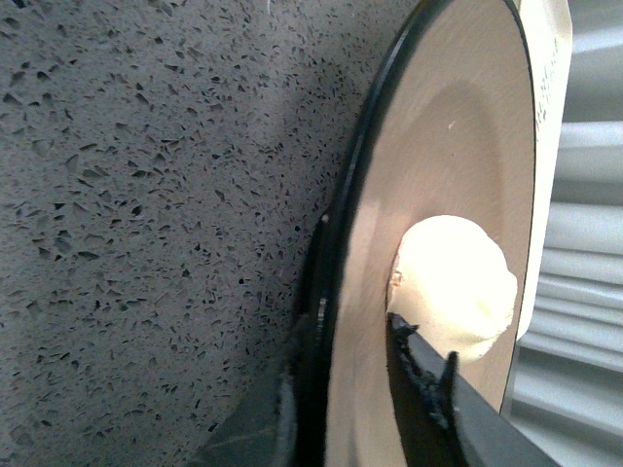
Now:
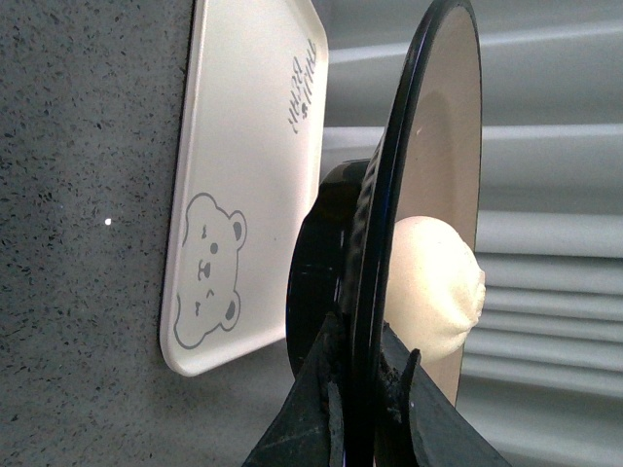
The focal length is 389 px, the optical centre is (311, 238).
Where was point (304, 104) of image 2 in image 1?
[544, 110]
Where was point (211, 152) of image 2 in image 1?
hidden
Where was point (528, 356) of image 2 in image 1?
out of view
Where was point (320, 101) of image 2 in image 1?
[558, 100]
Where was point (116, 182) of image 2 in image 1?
hidden
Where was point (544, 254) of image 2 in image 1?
out of view
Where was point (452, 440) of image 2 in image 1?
on the gripper
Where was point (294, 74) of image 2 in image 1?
[541, 83]
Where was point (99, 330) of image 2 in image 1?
hidden
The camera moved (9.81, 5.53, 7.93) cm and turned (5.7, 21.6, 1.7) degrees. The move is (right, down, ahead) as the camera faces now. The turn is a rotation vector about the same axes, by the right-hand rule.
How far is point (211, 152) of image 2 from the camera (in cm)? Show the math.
In image 1: hidden, so can't triangulate
Depth by eye ≈ 28.9 cm
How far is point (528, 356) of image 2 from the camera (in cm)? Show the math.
In image 1: out of view, so can't triangulate
Depth by eye ≈ 45.3 cm
